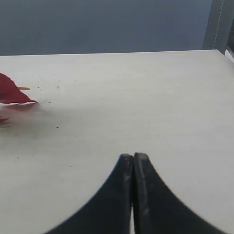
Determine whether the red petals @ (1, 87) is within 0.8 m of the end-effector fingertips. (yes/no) Yes
